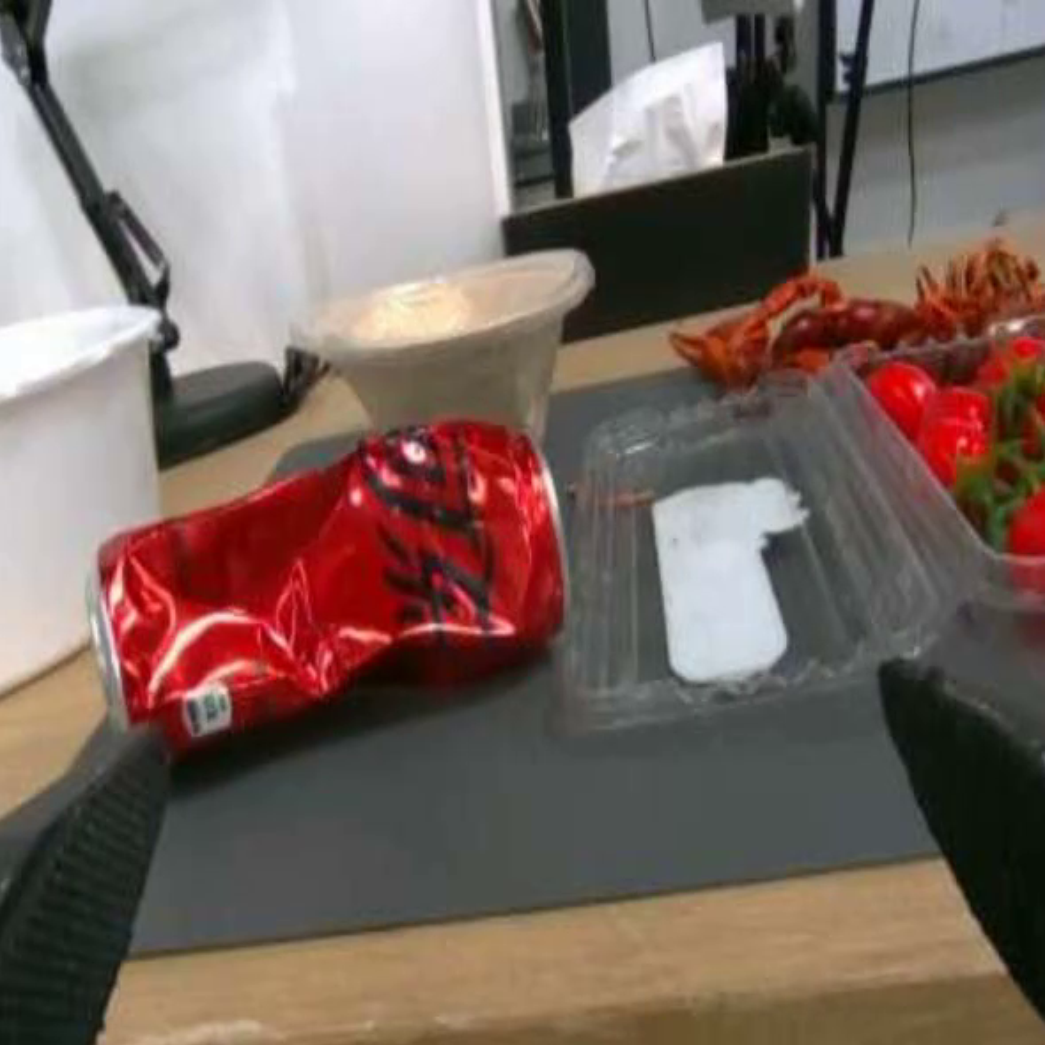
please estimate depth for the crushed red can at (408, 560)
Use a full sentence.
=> Relative to the camera, the crushed red can at (408, 560) sits at a depth of 10.2 in.
